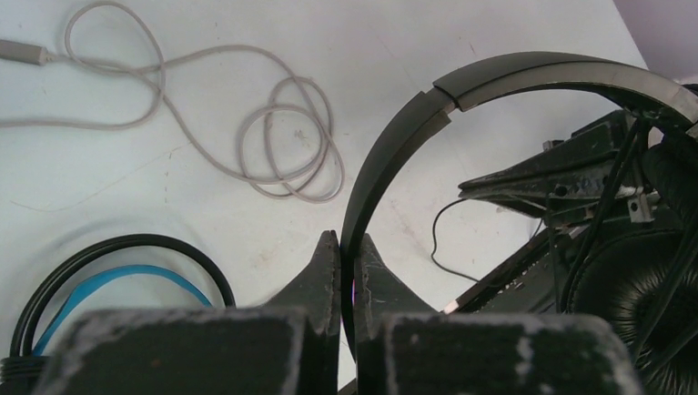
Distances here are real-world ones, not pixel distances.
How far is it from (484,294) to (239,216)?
31.8cm

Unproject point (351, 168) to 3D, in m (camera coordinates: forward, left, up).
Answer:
(0.463, -0.003, 0.034)

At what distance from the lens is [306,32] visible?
1.535 feet

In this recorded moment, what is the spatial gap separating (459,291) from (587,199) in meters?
0.238

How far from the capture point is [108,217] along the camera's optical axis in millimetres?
380

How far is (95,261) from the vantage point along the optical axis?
1.209 ft

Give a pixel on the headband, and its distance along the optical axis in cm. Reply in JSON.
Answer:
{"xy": [395, 155], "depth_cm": 10.6}

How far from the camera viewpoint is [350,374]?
10.5 cm

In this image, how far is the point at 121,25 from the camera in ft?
1.327

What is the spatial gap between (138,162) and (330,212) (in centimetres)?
20.5

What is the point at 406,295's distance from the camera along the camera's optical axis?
87 millimetres

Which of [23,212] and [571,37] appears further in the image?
[571,37]

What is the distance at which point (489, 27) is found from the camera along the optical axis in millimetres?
556

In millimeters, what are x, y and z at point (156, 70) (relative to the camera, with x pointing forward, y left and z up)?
(410, 201, 133)

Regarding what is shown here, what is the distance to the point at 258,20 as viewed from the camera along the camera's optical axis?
17.78 inches

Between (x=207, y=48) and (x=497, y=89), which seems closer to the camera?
(x=497, y=89)

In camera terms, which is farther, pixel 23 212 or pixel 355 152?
pixel 355 152

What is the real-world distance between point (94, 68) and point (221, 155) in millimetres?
146
